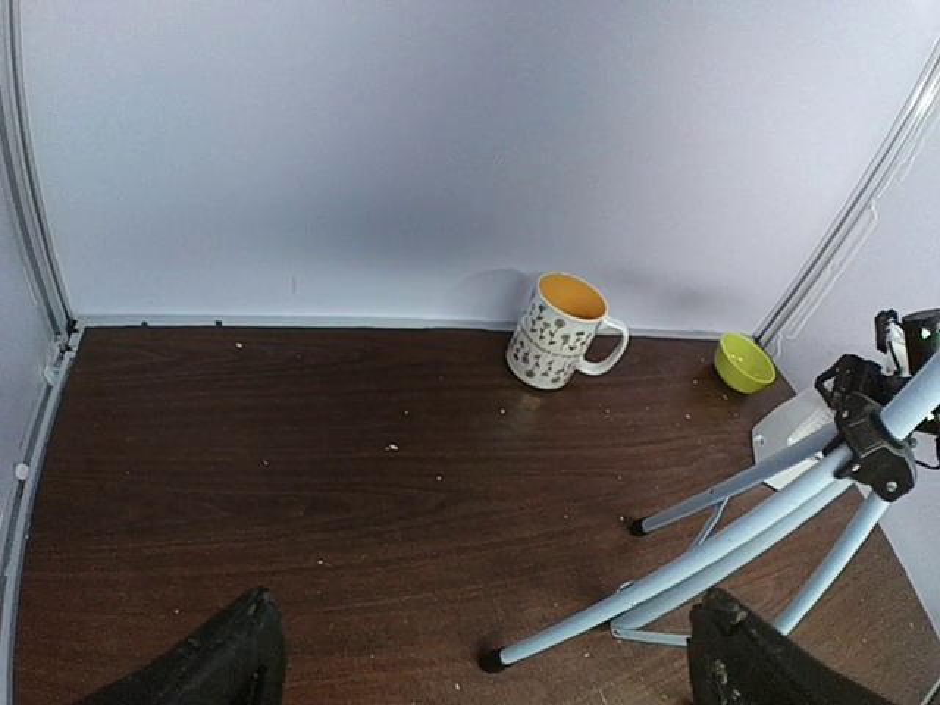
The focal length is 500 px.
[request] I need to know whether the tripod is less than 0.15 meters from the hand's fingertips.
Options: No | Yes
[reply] No
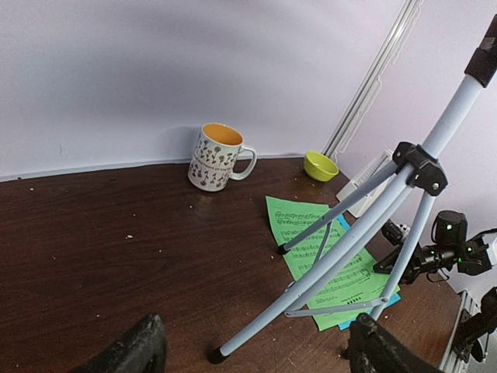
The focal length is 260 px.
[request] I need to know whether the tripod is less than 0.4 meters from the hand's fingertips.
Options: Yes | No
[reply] Yes
